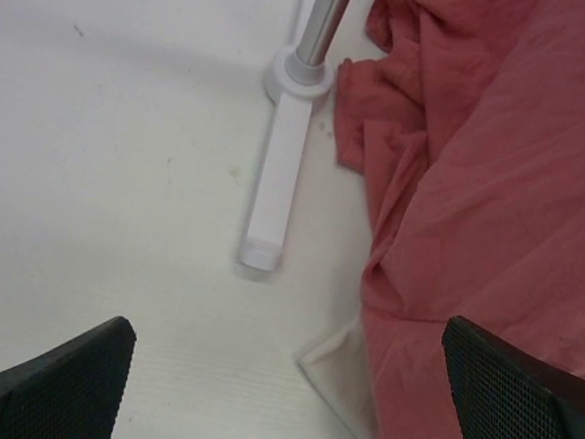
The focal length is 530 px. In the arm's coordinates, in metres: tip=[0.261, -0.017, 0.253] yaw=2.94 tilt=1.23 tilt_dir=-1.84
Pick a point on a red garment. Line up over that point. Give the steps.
Red garment: pixel (536, 137)
Going straight down, the gripper lands at: (223, 427)
Offset right in the image ≈ 0.142 m
Offset up in the image ≈ 0.133 m
Image right, in the arm's axes = (cos(yaw), sin(yaw)) = (cos(2.94), sin(2.94)) = (-0.980, 0.200)
Image up, in the arm's axes = (-sin(yaw), cos(yaw)) = (-0.200, -0.980)
Move = offset right × image right + offset up × image up = 0.142 × (-0.980, 0.200) + 0.133 × (-0.200, -0.980) = (-0.166, -0.102) m
Goal = tip + move = (0.261, -0.017) + (-0.166, -0.102) = (0.095, -0.119) m
Distance to move = √((-0.166)² + (-0.102)²) = 0.195 m
Lined up before the move (within 0.02 m)? 0.195 ≥ 0.02, so no
